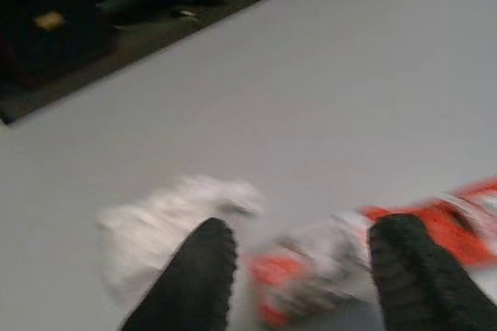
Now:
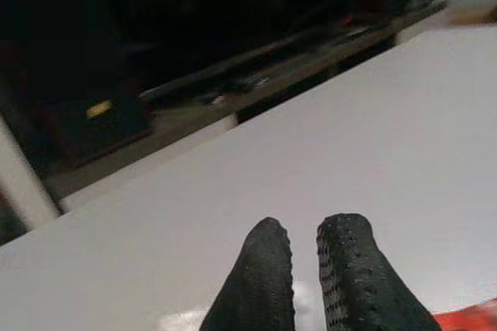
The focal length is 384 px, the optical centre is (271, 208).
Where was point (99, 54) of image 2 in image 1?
out of view
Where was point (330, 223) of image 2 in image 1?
on the gripper
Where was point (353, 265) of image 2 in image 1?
on the gripper
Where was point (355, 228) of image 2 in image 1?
on the gripper
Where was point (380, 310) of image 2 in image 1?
on the gripper
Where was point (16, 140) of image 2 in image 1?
out of view
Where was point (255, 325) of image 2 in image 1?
on the gripper
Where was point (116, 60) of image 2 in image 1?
out of view
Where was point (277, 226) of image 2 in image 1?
on the gripper
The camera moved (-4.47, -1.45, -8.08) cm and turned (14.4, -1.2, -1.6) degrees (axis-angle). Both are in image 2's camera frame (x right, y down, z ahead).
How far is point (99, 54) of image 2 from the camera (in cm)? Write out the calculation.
In image 1: out of view, so can't triangulate
Depth ≈ 88.8 cm
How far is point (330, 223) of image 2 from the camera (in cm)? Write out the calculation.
In image 1: it moves with the camera, so can't triangulate
Depth ≈ 9.3 cm
